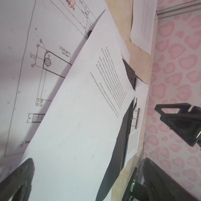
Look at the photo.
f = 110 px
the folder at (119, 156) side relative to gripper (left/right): right
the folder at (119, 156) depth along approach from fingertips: 0.161 meters
